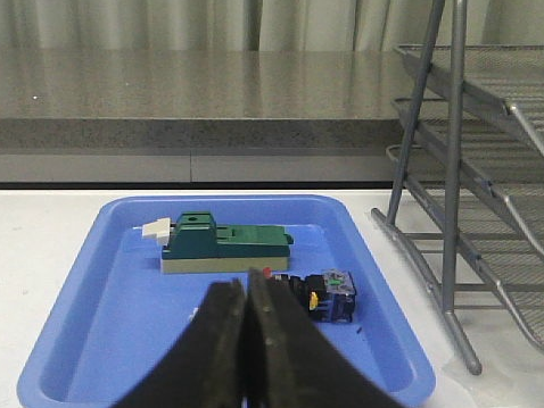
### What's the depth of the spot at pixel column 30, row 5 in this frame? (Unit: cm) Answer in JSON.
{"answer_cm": 114.9}

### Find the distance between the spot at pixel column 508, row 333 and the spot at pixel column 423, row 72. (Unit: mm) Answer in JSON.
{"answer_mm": 234}

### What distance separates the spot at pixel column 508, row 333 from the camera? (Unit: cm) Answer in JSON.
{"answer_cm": 46.4}

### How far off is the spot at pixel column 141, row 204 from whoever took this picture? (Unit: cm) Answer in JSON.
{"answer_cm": 61.2}

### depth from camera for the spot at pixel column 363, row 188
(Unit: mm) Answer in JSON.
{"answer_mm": 753}

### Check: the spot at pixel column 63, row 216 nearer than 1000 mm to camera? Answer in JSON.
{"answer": true}

